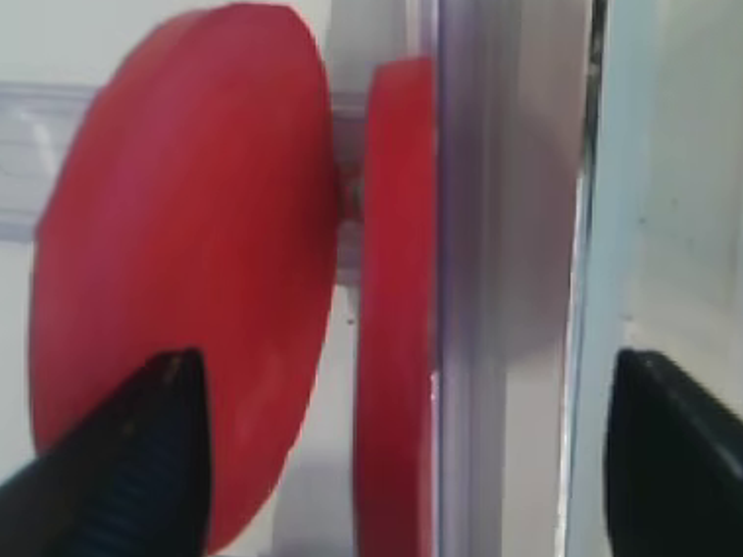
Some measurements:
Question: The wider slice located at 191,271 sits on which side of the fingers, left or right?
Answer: Left

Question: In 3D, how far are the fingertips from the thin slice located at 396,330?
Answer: 20 mm

